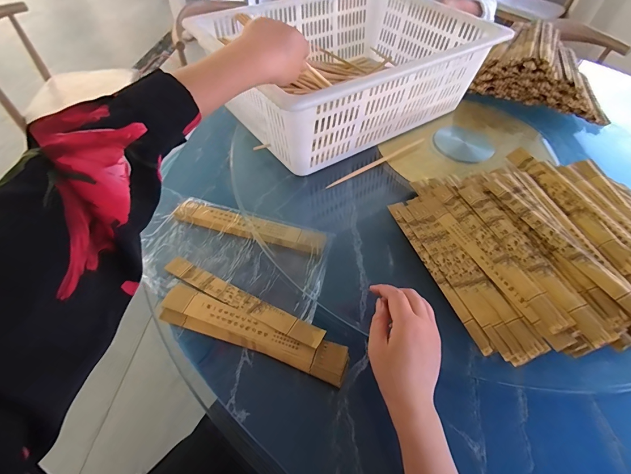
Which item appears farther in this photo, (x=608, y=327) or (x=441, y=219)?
(x=441, y=219)

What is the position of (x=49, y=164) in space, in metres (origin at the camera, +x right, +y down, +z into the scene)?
(-0.218, -0.059, 0.265)

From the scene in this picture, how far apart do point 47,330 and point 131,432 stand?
3.104 ft

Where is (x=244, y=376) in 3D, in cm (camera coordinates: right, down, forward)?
(-9.0, 17.6, 40.9)

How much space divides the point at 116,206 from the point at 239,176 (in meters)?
0.322

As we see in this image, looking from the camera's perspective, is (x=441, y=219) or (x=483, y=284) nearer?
(x=483, y=284)

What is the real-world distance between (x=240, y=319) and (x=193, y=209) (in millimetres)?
222

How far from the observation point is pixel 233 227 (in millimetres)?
533

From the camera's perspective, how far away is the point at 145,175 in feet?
1.068

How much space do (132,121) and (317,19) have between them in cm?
60.0

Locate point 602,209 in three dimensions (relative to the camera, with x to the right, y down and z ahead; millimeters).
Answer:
(396, -37, 446)

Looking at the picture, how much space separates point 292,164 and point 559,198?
0.405 metres

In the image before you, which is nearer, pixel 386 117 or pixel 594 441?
pixel 594 441

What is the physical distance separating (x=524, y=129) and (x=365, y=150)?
1.286 feet

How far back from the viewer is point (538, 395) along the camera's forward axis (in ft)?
1.289

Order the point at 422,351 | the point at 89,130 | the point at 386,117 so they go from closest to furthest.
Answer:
the point at 89,130 < the point at 422,351 < the point at 386,117

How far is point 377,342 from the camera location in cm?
35.9

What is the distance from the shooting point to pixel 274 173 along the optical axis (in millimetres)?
628

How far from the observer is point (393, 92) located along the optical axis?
1.779ft

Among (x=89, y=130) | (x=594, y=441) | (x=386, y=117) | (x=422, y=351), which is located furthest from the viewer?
(x=386, y=117)

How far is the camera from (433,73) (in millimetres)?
560

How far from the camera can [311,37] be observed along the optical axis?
746 millimetres

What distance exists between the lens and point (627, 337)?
368mm
